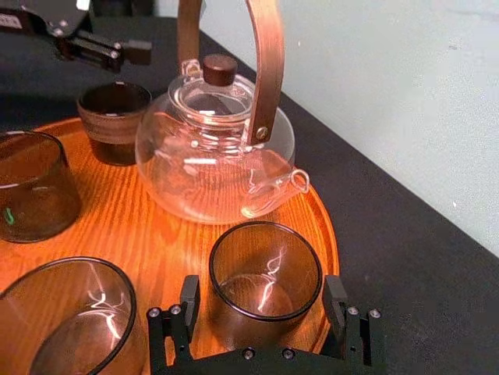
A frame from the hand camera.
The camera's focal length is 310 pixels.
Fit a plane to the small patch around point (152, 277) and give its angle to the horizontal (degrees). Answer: 0°
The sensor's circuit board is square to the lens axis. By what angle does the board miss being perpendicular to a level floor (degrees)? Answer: 41°
